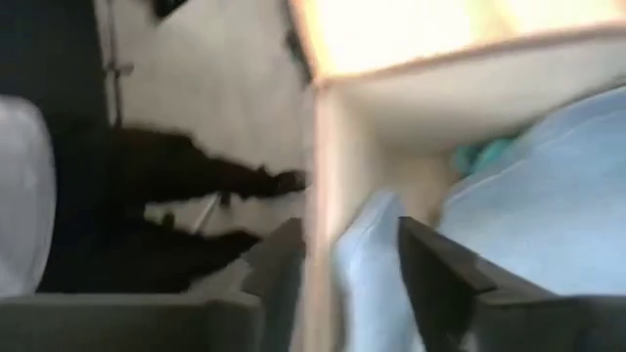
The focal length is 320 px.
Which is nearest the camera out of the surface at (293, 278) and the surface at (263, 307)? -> The surface at (263, 307).
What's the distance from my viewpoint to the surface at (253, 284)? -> Approximately 2.5 in.
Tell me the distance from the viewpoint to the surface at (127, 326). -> Approximately 1.4 in.
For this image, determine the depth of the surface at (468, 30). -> Approximately 14.5 in.
